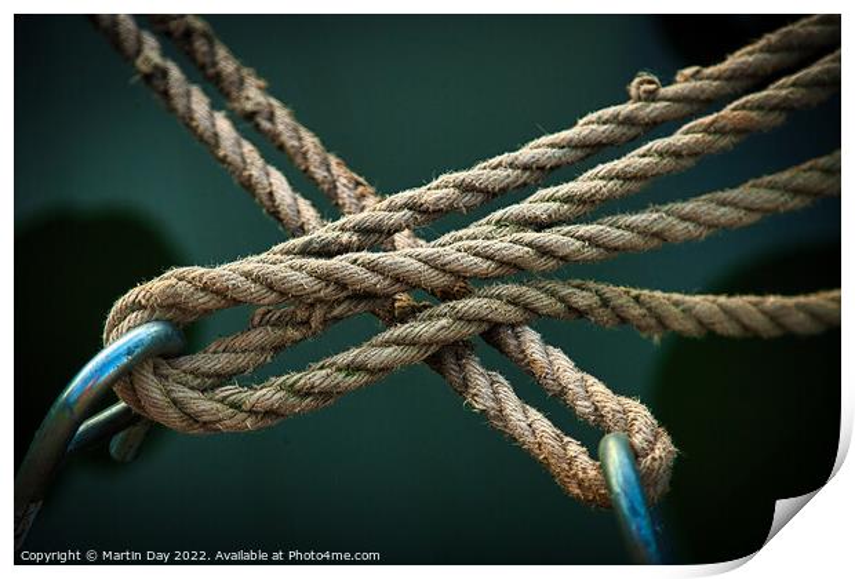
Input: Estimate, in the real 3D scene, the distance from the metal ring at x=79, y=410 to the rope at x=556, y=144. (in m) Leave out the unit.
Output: 0.20
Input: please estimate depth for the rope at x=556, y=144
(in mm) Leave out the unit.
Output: 443
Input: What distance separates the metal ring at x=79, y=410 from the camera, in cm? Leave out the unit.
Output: 41
